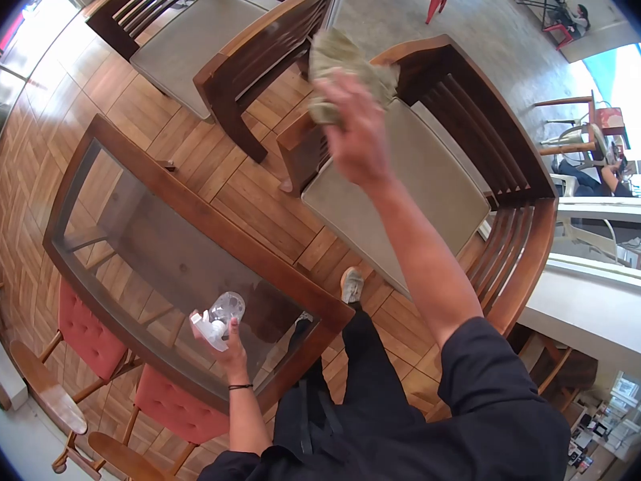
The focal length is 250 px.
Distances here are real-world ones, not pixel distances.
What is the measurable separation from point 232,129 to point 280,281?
525 millimetres

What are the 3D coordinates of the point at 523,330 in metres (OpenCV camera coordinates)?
(1.329, 0.578, 1.133)

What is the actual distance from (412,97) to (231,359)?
2.847 ft

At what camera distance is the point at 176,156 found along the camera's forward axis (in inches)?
40.12

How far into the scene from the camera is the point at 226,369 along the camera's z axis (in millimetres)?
427

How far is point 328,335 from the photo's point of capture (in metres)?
0.62

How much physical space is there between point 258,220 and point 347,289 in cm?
51.3

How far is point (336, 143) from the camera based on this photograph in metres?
0.29

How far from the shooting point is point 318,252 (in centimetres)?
117.7

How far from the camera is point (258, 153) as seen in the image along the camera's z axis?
3.403ft

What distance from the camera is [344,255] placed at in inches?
45.86

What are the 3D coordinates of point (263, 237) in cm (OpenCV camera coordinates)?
(-26.3, -1.6, 111.8)

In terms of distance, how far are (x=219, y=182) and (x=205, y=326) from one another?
2.772 feet

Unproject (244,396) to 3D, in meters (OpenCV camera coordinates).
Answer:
(-0.148, 0.305, 0.398)

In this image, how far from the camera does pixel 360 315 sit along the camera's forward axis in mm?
1021

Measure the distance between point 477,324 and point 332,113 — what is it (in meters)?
0.32

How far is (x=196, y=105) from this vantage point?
585 millimetres
